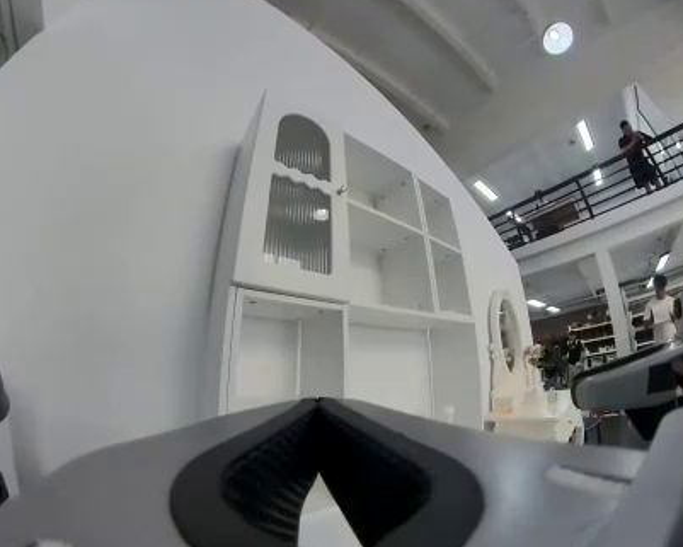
Give the depth of the spot at pixel (525, 161) relative to the camera.
481.6 centimetres

The spot at pixel (135, 273) closer than the spot at pixel (283, 106)? Write 1 for yes and 0 for no.
1

Tell me which of the spot at pixel (261, 38) and the spot at pixel (309, 256) sits nearer to the lens.
the spot at pixel (309, 256)

